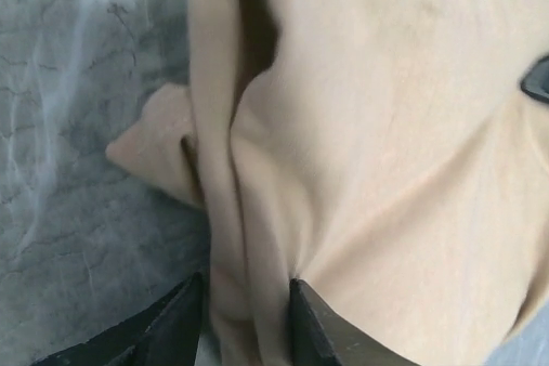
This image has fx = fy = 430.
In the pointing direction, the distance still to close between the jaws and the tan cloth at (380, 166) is 0.04 m.
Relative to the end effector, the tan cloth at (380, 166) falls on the right.
